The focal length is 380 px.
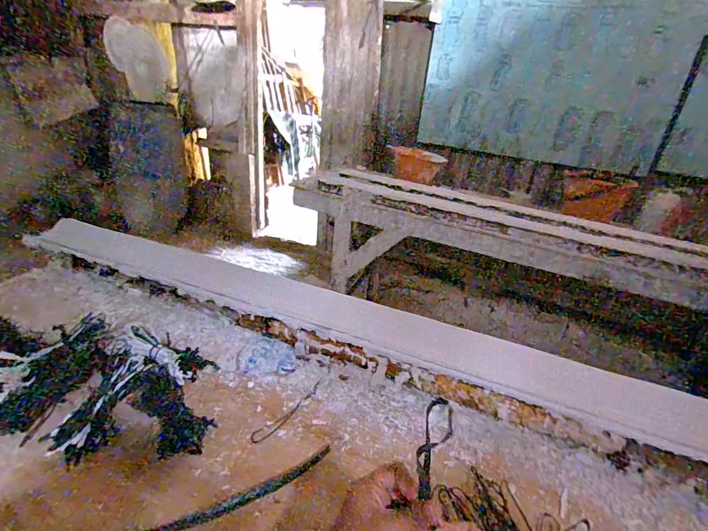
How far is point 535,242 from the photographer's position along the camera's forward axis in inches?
53.67

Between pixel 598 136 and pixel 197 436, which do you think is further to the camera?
pixel 598 136

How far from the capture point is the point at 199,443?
471 millimetres

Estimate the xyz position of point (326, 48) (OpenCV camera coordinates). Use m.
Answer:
(-0.160, -1.273, 2.240)

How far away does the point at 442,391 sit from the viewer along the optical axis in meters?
0.583

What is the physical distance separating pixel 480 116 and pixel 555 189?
0.620 meters

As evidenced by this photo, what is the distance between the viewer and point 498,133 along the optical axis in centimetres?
209.9

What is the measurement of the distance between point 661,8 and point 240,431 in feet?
7.424

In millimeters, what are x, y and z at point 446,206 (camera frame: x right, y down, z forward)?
(356, -226, 1469)

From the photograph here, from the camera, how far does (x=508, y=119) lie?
81.10 inches

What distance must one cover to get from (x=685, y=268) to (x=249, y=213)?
2.436 meters

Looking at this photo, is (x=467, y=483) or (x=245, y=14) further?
(x=245, y=14)

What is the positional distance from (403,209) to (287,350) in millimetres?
1003

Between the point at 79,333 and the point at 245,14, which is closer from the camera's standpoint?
the point at 79,333

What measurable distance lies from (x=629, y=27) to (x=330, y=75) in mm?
1469

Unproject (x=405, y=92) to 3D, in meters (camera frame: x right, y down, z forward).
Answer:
(0.297, -1.003, 2.212)

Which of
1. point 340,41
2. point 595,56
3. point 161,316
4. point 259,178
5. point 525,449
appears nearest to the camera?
point 525,449

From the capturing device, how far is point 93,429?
447mm

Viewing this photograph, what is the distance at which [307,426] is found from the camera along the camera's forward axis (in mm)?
523

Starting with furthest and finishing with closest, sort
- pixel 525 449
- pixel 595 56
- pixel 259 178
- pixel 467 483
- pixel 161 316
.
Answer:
pixel 259 178 → pixel 595 56 → pixel 161 316 → pixel 525 449 → pixel 467 483

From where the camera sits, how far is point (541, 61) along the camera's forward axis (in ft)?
6.272

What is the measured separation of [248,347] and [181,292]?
206 millimetres

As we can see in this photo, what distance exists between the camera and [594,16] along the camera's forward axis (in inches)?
69.31
